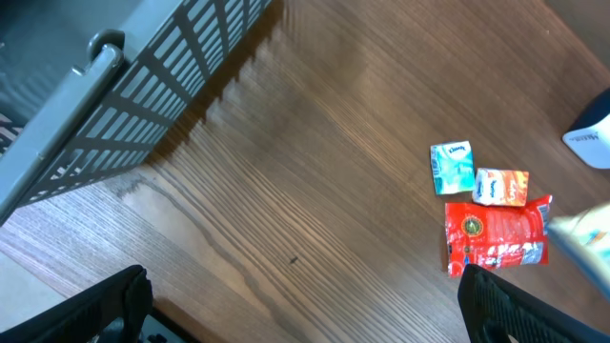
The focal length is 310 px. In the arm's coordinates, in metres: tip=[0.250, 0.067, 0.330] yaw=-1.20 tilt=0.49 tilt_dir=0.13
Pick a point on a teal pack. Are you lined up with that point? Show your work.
Teal pack: at (452, 153)
Going straight down, the gripper lands at: (273, 199)
Error right in the image ≈ 0.250 m
Error up in the image ≈ 0.068 m
Image right, in the arm's axes = (cos(yaw), sin(yaw)) = (cos(-1.20), sin(-1.20)) = (0.362, -0.932)
Image up, in the arm's axes = (-sin(yaw), cos(yaw)) = (0.932, 0.362)
Move = error right · image right + error up · image up = 0.250 · (0.362, -0.932) + 0.068 · (0.932, 0.362) = (0.154, -0.208) m
Target = tip + move = (0.250, 0.067) + (0.154, -0.208) = (0.404, -0.141) m
Distance to move = √(0.154² + (-0.208)²) = 0.259 m
Lined up (within 0.02 m)? 0.259 ≥ 0.02, so no
